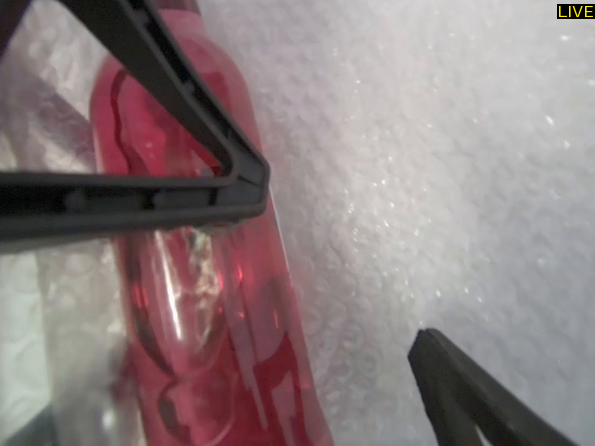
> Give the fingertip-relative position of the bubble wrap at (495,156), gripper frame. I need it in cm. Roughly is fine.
9 right / 4 up / 5 forward
